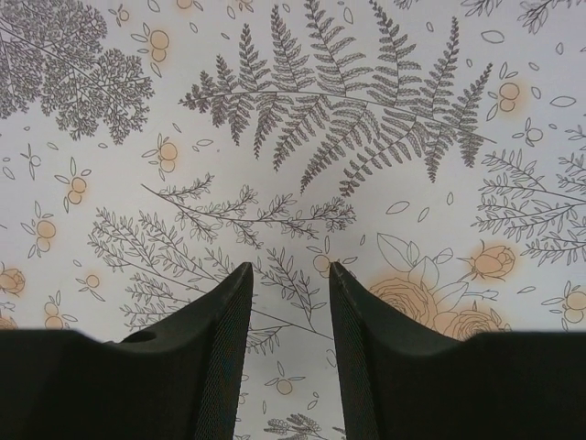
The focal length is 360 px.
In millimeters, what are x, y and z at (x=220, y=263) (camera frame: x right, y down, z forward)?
(-41, 22, 204)

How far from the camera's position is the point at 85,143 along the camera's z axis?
207 millimetres

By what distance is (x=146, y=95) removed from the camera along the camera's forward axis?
0.651 ft

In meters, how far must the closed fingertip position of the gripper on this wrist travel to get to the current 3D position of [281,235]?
0.049

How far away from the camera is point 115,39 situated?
19.7cm

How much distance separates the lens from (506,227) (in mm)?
179

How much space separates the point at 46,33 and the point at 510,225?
10.77 inches

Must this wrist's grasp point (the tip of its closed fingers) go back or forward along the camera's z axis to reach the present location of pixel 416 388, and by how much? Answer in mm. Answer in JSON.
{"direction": "back", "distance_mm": 99}

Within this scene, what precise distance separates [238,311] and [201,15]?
0.161 m

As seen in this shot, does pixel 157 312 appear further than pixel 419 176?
Yes

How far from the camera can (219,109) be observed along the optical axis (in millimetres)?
193

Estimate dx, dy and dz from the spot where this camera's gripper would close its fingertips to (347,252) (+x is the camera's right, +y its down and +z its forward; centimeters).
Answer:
(3.0, -0.4, 4.3)

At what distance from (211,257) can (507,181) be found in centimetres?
15.9

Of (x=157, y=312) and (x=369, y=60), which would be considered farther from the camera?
(x=157, y=312)

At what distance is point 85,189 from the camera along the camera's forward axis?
21.1cm

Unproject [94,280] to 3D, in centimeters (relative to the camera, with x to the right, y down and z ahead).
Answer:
(-12.1, 3.4, 21.8)

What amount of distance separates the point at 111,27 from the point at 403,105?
0.164 metres

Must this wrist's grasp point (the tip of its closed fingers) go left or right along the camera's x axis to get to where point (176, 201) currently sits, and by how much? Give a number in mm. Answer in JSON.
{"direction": "left", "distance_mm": 65}

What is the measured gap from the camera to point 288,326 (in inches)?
7.97

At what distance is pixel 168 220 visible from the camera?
0.205 meters

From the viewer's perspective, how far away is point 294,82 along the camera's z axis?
0.186 meters

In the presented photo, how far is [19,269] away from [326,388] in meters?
0.203

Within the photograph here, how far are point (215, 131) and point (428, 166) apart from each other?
0.113 m

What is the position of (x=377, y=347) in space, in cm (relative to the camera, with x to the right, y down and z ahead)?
(1.5, 2.2, 6.5)
